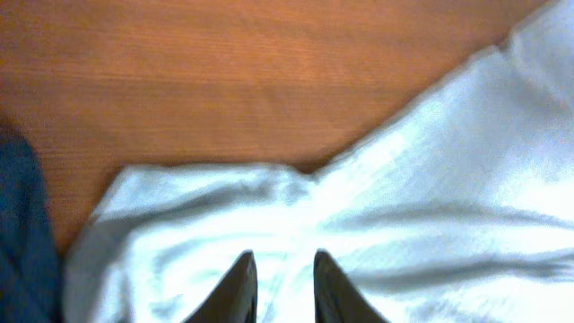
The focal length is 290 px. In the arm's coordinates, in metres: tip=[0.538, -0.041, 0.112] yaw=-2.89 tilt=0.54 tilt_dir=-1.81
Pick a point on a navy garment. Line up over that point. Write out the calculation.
Navy garment: at (30, 274)
Spot straight below the gripper: (241, 211)
Gap right in the image: about -0.117 m
Gap up in the image: about -0.028 m
Image right, in the arm's axes = (cos(yaw), sin(yaw)) = (cos(-2.89), sin(-2.89)) = (-0.969, -0.249)
Image up, in the arm's axes = (-sin(yaw), cos(yaw)) = (0.249, -0.969)
Move = gap right * image right + gap up * image up = -0.117 * (-0.969, -0.249) + (-0.028) * (0.249, -0.969) = (0.106, 0.056) m
New position = tip + move = (0.538, -0.041) + (0.106, 0.056) = (0.644, 0.015) m
Distance to move = sqrt(0.106^2 + 0.056^2) = 0.120 m
Lined up to begin with (within 0.02 m)? 0.120 >= 0.02, so no
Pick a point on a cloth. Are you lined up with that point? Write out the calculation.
Cloth: at (435, 210)
Spot straight below the gripper: (241, 211)
Gap right in the image: about 0.173 m
Gap up in the image: about -0.006 m
Image right, in the arm's axes = (cos(yaw), sin(yaw)) = (cos(-2.89), sin(-2.89)) = (-0.969, -0.249)
Image up, in the arm's axes = (-sin(yaw), cos(yaw)) = (0.249, -0.969)
Move = gap right * image right + gap up * image up = 0.173 * (-0.969, -0.249) + (-0.006) * (0.249, -0.969) = (-0.169, -0.037) m
New position = tip + move = (0.538, -0.041) + (-0.169, -0.037) = (0.369, -0.078) m
Distance to move = sqrt((-0.169)^2 + (-0.037)^2) = 0.173 m
Lined up (within 0.02 m)? 0.173 >= 0.02, so no
